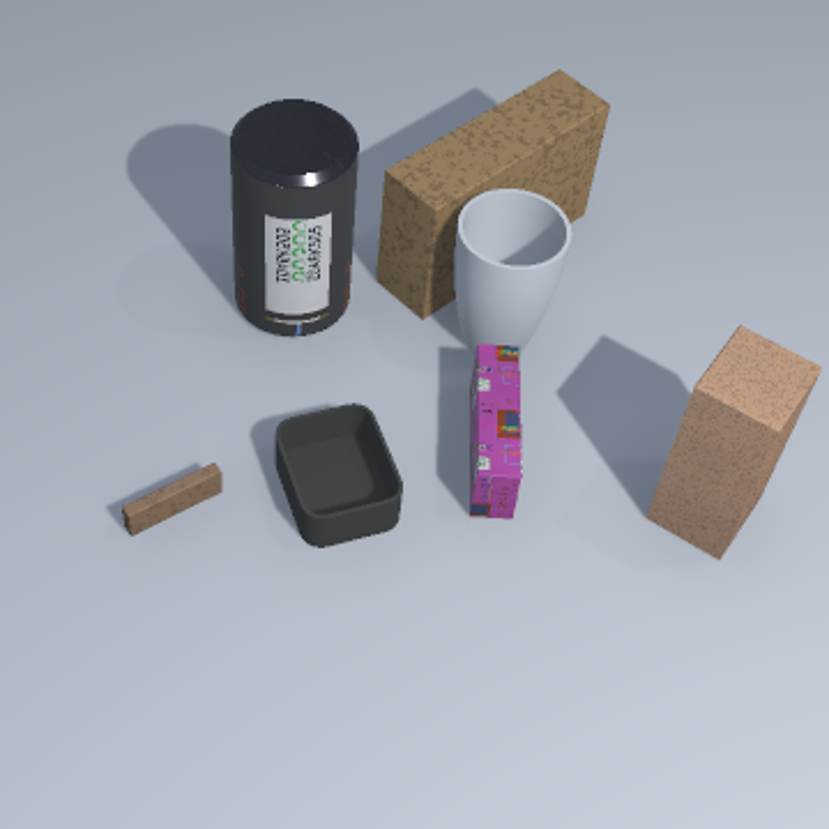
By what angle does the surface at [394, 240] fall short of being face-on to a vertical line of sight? 90 deg
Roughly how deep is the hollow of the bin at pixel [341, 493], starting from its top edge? 0.025 metres
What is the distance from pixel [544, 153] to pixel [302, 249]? 0.152 metres
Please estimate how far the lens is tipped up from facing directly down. 38 deg
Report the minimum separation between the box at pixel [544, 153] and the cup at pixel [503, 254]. 0.004 metres
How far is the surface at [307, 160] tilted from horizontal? 0 deg
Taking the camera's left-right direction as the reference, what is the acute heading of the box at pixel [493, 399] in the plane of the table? 88 deg
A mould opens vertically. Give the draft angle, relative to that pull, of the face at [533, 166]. 1 deg
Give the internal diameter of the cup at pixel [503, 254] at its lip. 0.055 metres
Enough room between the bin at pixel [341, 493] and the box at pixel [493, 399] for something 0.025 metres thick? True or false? true
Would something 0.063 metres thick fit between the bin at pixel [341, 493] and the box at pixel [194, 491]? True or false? false
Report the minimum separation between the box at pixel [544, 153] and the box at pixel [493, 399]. 0.054 metres
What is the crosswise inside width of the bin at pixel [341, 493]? 0.049 metres
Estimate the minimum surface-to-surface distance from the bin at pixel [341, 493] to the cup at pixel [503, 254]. 0.080 metres
